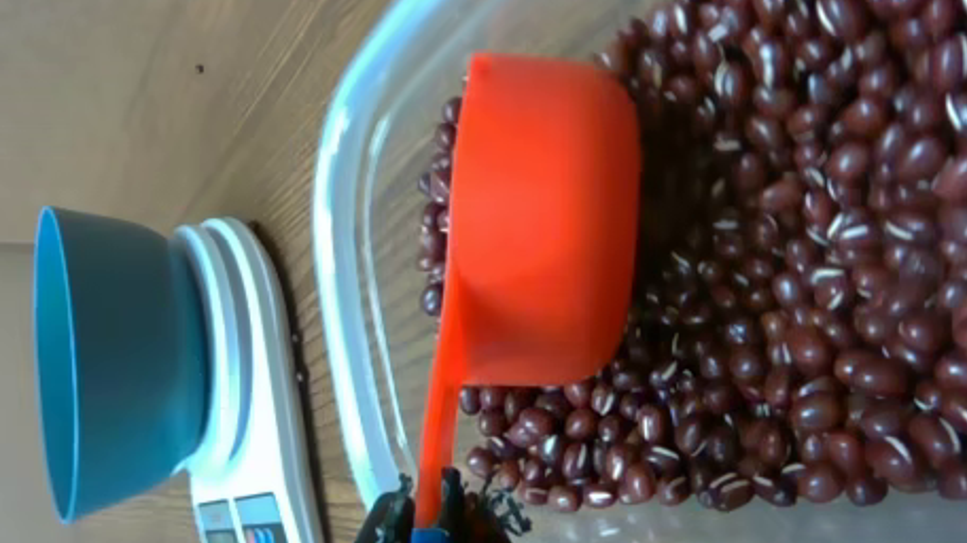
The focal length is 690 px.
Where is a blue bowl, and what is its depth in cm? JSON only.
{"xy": [121, 346], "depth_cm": 31.2}
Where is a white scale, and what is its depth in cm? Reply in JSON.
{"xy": [257, 522], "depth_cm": 35.6}
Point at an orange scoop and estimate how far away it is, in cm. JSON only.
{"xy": [546, 147], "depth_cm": 10.7}
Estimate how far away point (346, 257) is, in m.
0.162
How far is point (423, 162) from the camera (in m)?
0.163
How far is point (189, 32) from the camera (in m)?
0.508
